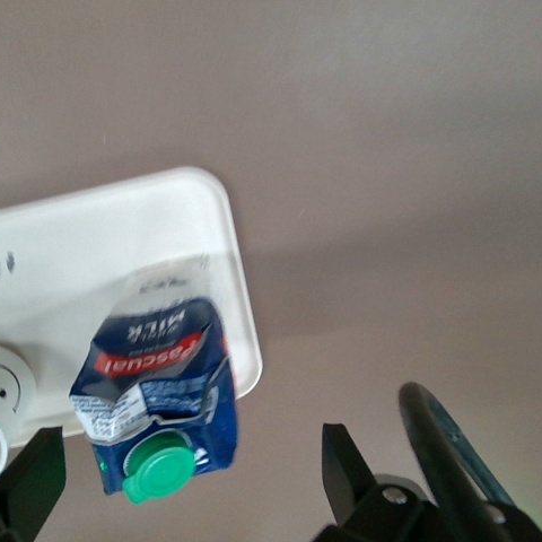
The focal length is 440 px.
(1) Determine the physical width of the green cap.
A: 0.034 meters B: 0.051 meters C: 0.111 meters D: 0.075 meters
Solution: A: 0.034 meters
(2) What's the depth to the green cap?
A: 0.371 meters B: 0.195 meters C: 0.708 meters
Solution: B: 0.195 meters
